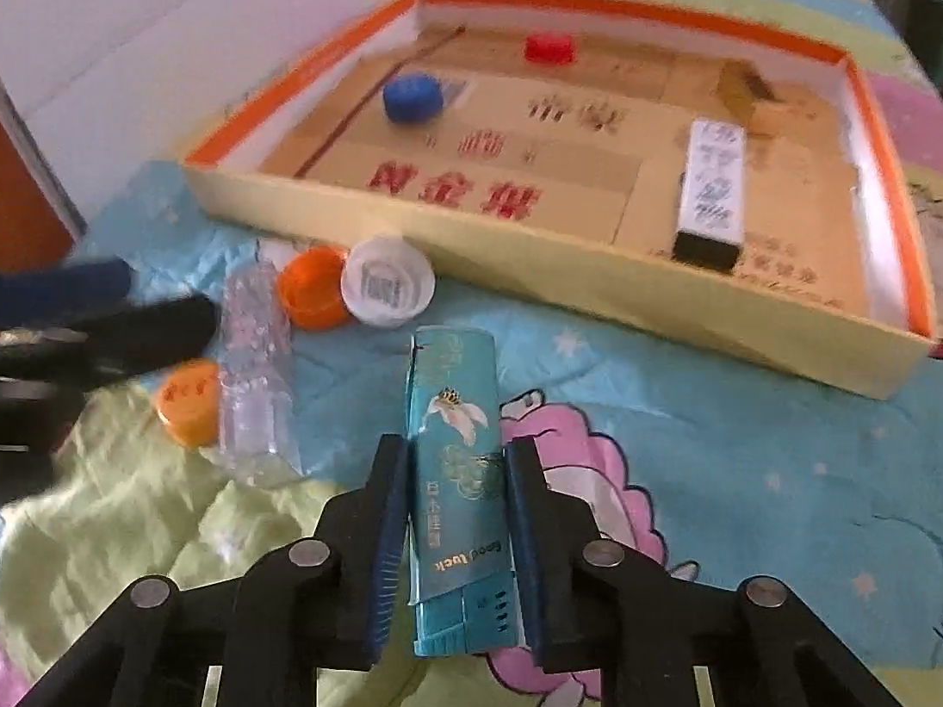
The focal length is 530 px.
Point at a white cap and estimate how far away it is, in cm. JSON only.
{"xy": [387, 277], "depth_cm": 17.4}
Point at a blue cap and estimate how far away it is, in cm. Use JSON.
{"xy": [416, 95], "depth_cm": 24.7}
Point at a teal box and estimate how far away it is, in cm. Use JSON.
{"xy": [463, 599], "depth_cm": 9.8}
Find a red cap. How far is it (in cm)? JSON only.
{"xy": [545, 47], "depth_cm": 28.3}
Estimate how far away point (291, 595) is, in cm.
6.7
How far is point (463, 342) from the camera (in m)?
0.137
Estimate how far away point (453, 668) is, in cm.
11.1
